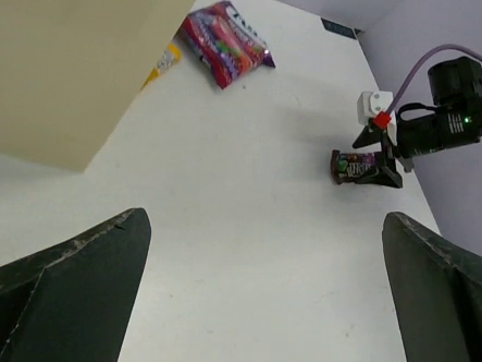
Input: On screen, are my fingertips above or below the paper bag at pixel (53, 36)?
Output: Below
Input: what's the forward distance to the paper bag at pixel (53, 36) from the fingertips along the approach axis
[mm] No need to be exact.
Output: Roughly 145 mm
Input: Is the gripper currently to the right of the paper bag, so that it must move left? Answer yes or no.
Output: Yes
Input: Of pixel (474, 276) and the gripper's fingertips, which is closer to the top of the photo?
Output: The gripper's fingertips
